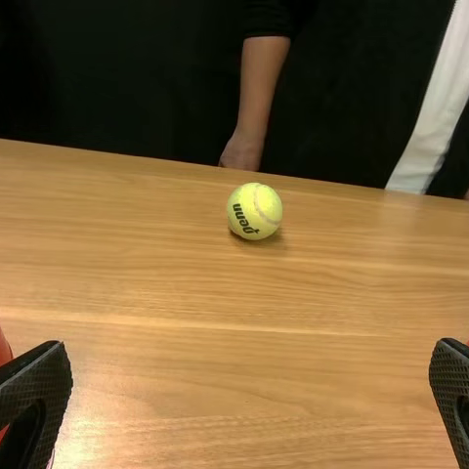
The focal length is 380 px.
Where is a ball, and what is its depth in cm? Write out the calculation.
Pixel: (255, 205)
Opposite edges: (254, 183), (254, 239)
Apparent size = 239 - 183 = 56 px
True size ≈ 6.3 cm
Distance from the camera = focal length × true size / apparent size = 380 × 6.3 / 56 = 42.8 cm
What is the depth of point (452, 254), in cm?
50.1
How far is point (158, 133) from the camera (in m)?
0.633
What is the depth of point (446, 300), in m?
0.408
